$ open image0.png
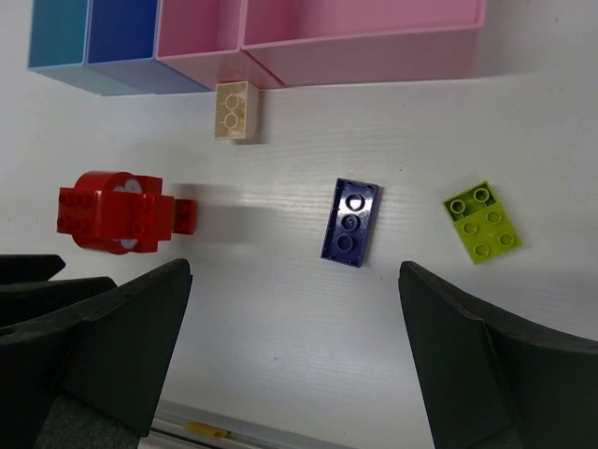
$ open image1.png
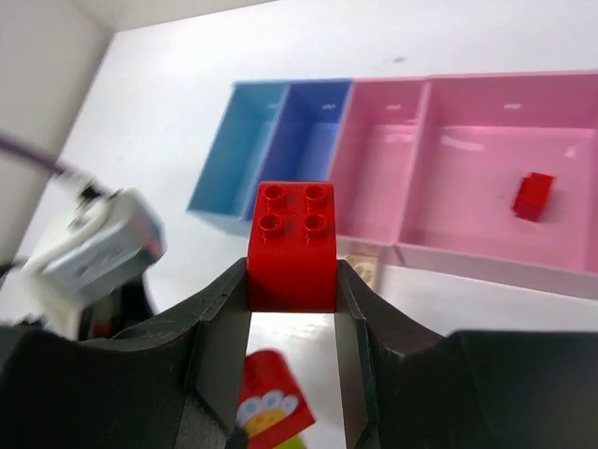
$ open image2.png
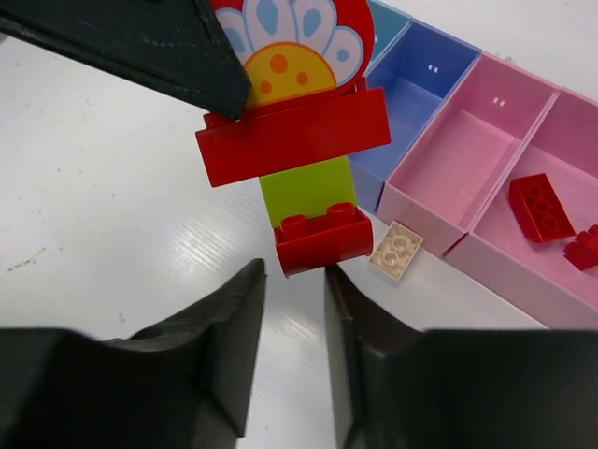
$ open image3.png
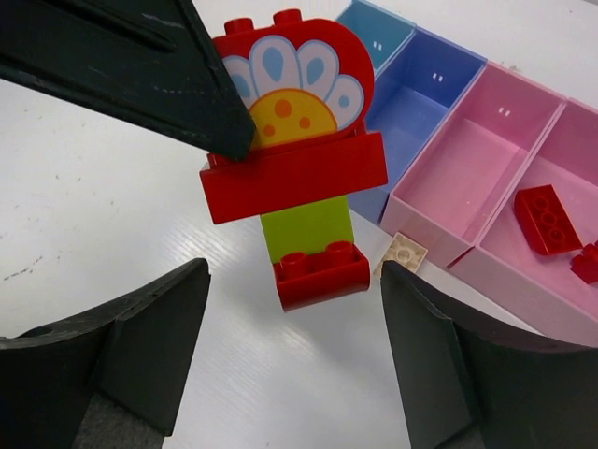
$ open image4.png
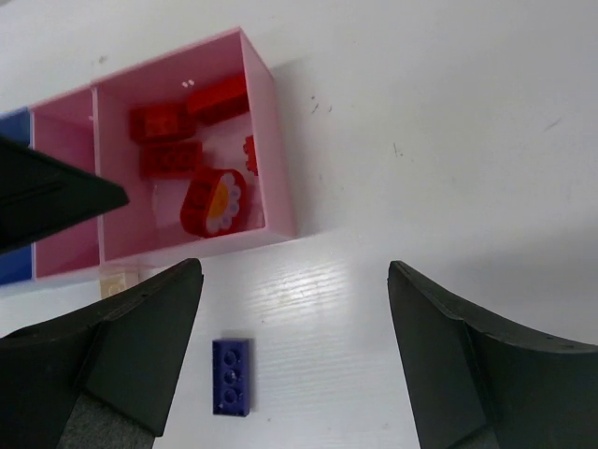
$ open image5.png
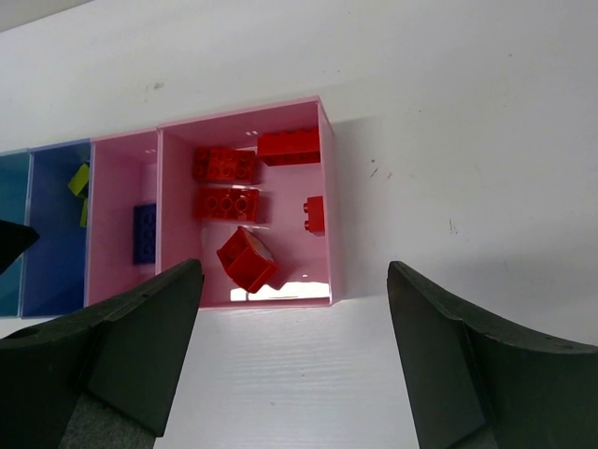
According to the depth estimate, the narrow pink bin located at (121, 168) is 14.9 inches from the camera.
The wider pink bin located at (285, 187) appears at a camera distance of 14.4 inches.
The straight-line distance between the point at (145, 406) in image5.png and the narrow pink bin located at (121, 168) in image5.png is 13.0 inches.
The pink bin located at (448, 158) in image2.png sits 14.8 inches from the camera.
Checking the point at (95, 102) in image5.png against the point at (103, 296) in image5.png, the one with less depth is the point at (103, 296) in image5.png.
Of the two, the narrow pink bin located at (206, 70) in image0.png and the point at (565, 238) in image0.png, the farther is the narrow pink bin located at (206, 70) in image0.png.
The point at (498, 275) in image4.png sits 11.1 inches from the camera.
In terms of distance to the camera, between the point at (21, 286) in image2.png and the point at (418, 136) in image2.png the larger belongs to the point at (21, 286) in image2.png.
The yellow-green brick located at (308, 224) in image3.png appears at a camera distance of 5.3 inches.
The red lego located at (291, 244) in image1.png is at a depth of 5.1 inches.
